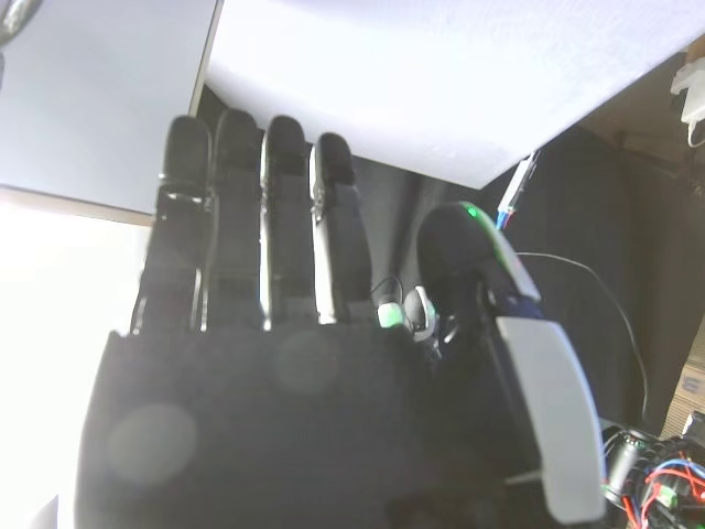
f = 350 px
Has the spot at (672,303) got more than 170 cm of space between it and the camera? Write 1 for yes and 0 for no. 0
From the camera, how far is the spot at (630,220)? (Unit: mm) The depth is 977 mm.
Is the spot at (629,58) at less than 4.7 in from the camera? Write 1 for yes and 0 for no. 0
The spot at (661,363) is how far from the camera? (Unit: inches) It's about 36.4 in away.
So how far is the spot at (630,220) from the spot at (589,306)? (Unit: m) Somewhere around 0.309 m.
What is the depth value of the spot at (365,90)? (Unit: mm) About 462 mm.
